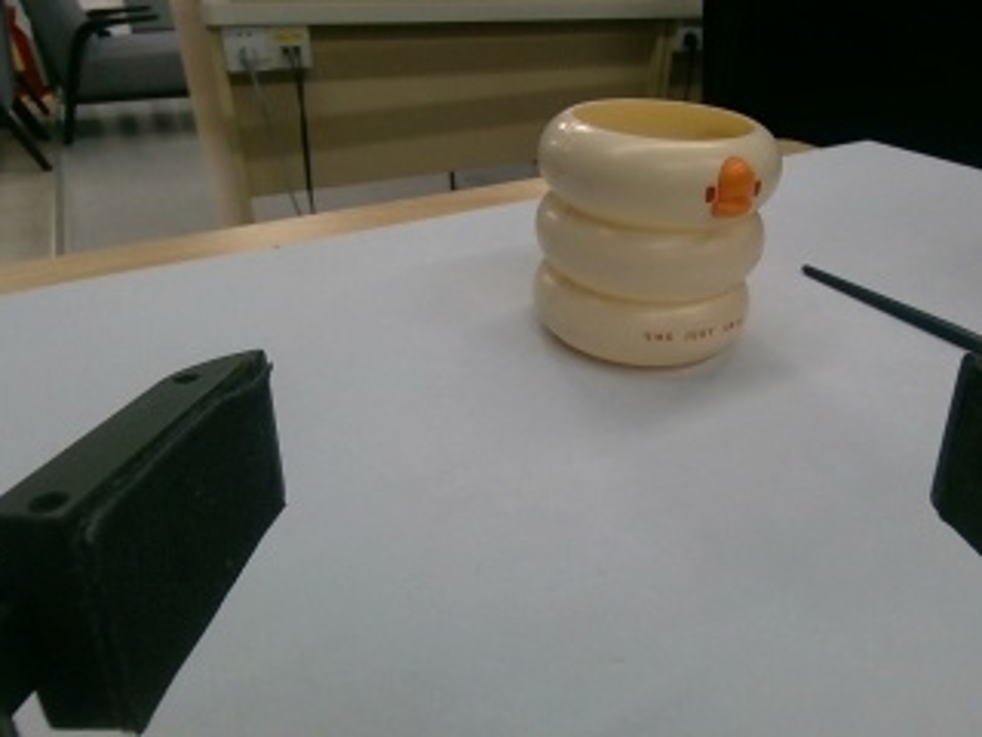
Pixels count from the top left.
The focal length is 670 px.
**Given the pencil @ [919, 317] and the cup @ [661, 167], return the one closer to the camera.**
The cup.

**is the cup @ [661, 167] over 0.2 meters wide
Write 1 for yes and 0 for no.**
0

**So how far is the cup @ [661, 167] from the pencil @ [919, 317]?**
Approx. 7.6 inches.

